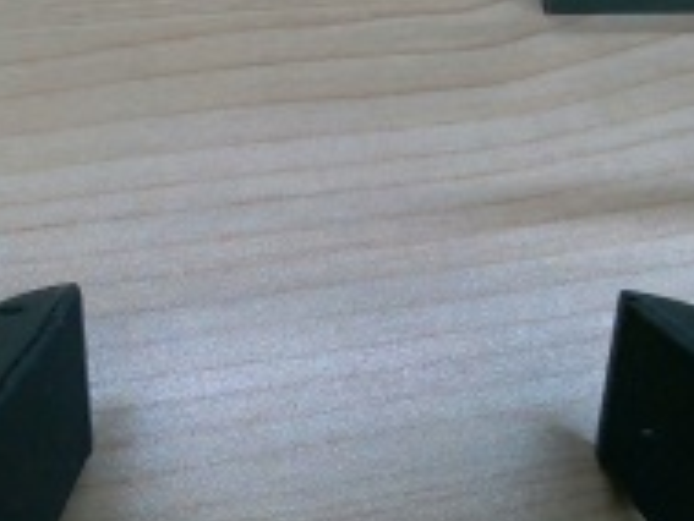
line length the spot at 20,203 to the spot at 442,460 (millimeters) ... 77
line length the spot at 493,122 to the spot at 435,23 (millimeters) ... 25
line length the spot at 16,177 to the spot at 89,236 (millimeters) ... 18
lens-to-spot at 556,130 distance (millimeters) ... 143
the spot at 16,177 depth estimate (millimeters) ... 128
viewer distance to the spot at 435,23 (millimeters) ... 153
